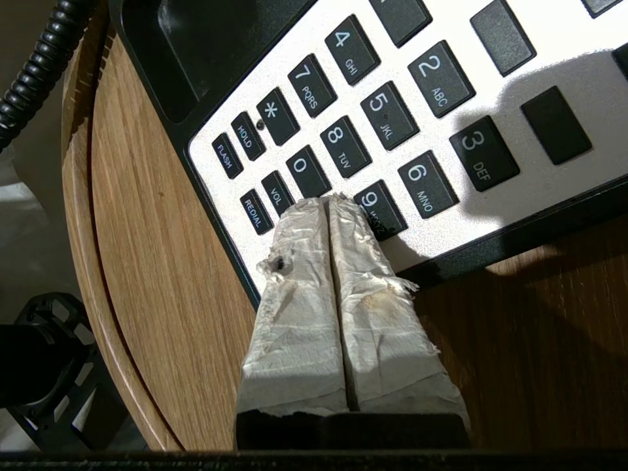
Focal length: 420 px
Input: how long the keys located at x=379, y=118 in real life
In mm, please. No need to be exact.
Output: 15 mm
